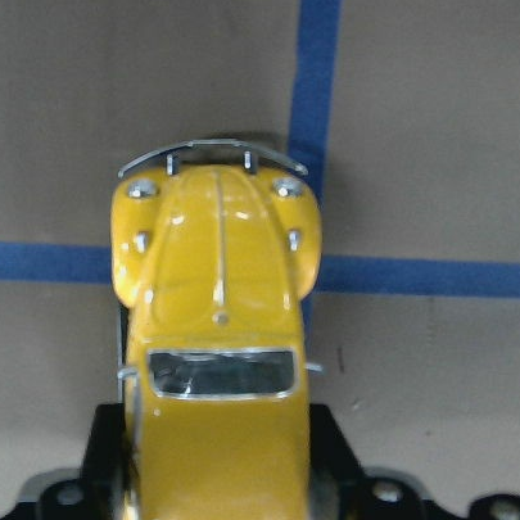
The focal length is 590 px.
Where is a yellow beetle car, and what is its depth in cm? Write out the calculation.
Location: (216, 231)
Endpoints: (123, 334), (302, 334)
Apparent size = 302 - 123 = 179 px
Real size: about 3.9 cm
Depth = focal length * real size / apparent size = 590 * 3.9 / 179 = 12.9 cm
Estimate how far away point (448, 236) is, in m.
0.162
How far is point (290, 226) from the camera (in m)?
0.132
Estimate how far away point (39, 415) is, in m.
0.165
